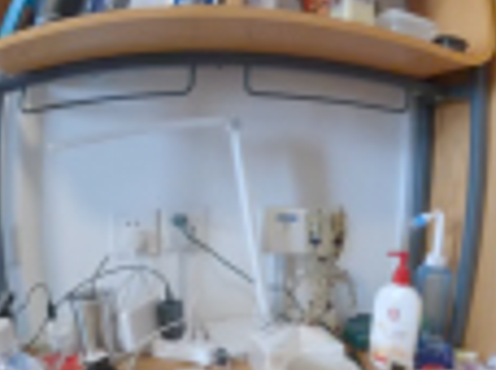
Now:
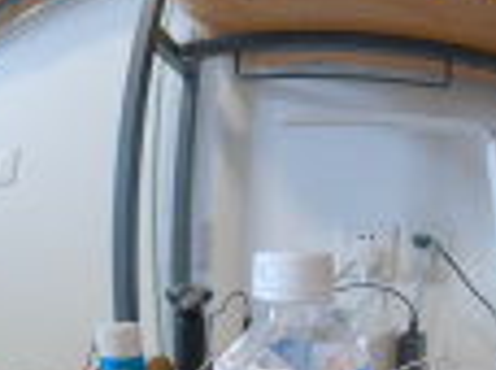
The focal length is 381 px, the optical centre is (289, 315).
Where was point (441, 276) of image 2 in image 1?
[200, 248]
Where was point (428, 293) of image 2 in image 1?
[190, 262]
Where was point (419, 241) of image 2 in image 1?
[177, 221]
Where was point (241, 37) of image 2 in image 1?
[27, 74]
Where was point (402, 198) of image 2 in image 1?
[163, 186]
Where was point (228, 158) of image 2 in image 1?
[26, 171]
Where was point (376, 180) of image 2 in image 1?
[140, 174]
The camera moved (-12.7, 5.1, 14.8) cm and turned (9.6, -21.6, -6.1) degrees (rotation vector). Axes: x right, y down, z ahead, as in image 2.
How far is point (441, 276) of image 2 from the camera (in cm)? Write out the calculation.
In image 1: (200, 248)
Lens distortion: too large to triangulate
Depth ≈ 55.6 cm
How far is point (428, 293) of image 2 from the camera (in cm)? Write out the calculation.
In image 1: (190, 262)
Lens distortion: too large to triangulate
Depth ≈ 56.5 cm
